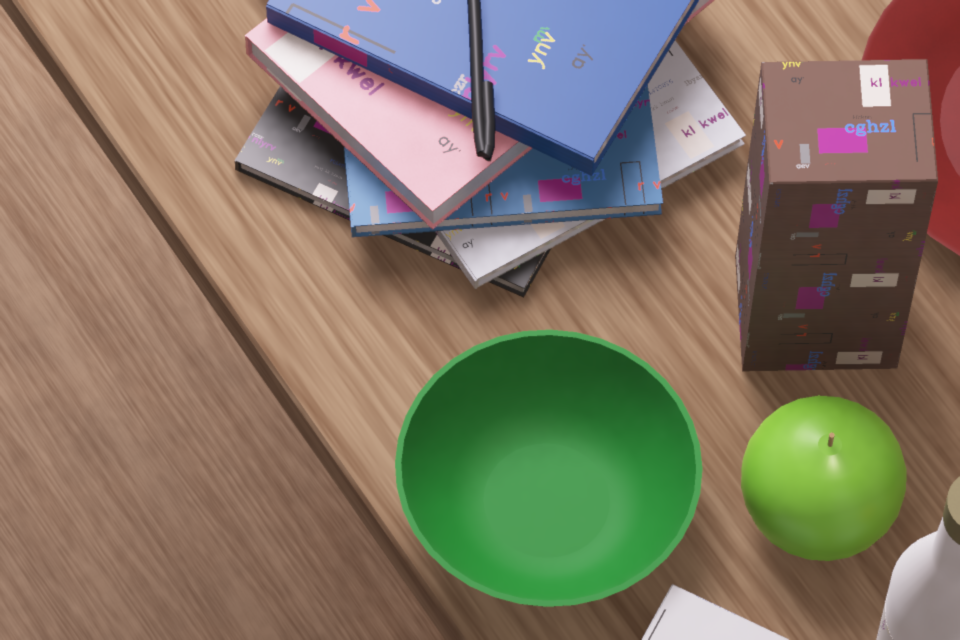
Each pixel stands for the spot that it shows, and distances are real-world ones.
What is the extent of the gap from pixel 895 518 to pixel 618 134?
0.247 metres

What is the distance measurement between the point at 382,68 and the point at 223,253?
4.82 inches

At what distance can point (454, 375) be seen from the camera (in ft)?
6.553

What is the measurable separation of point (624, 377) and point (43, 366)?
3.806ft

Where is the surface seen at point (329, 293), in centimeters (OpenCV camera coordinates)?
(-7.5, -1.3, 205.9)

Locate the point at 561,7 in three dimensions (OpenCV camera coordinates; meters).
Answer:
(0.040, -0.155, 2.060)

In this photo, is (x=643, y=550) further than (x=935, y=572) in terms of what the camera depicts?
Yes

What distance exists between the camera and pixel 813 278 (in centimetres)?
195.7

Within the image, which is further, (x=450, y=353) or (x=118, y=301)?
(x=118, y=301)

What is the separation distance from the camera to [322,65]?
6.766 ft

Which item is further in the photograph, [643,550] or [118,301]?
[118,301]

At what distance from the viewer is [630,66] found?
204.5 cm

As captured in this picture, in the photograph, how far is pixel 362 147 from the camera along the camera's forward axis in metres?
2.049

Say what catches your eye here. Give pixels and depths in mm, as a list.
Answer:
- bowl [548,468]: 2011 mm

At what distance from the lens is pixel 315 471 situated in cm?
305.7

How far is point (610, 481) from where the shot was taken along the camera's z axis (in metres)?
2.008

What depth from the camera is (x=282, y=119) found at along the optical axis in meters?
2.094

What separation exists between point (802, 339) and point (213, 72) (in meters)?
0.339
